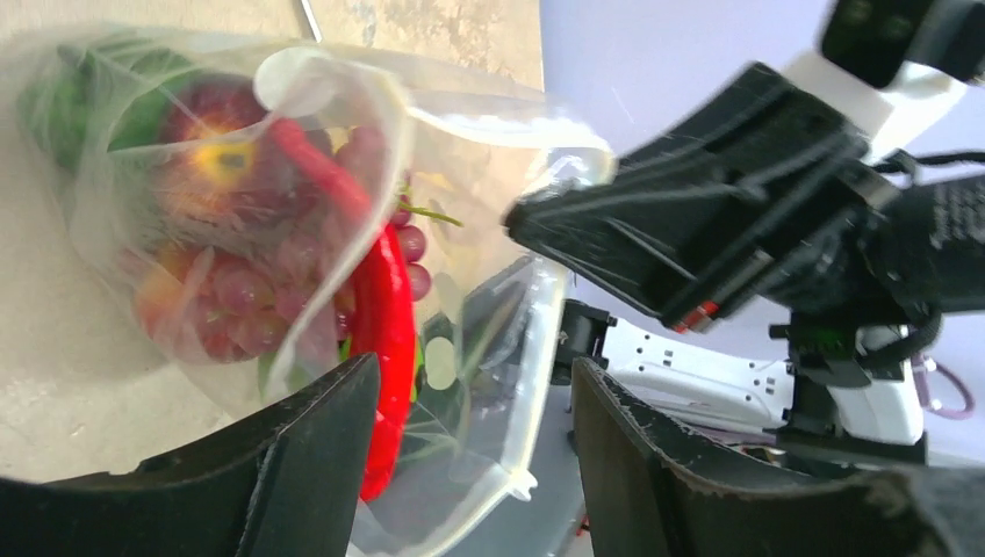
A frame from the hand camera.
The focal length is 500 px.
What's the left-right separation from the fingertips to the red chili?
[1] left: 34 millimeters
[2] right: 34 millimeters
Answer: [1]
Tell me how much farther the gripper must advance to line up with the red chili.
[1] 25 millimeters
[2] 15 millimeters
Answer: [1]
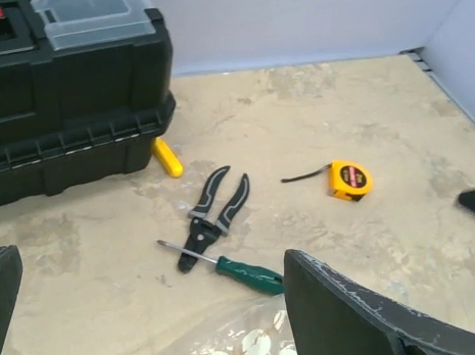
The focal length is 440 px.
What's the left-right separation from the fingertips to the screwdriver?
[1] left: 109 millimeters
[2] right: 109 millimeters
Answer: [2]
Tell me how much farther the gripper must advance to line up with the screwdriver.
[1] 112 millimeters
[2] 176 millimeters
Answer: [2]
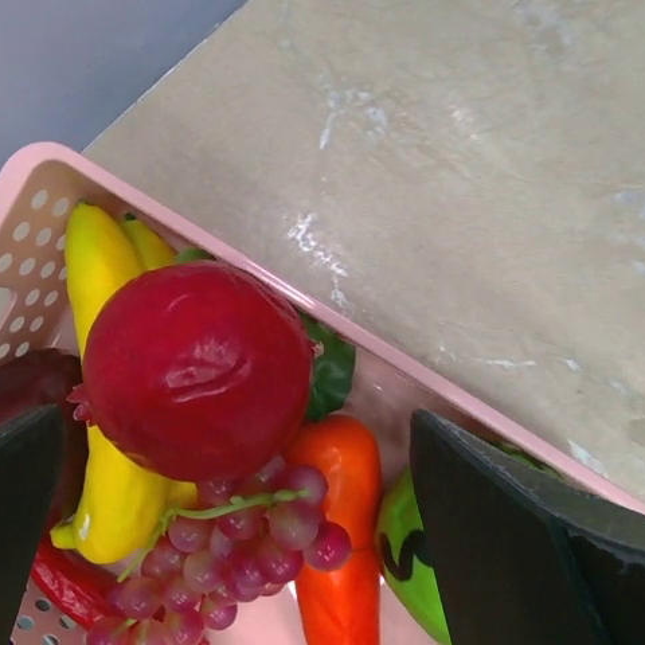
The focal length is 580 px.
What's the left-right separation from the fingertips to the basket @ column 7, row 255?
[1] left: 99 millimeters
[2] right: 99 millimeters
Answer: [1]
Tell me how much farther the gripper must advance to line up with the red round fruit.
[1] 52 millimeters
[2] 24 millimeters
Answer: [2]
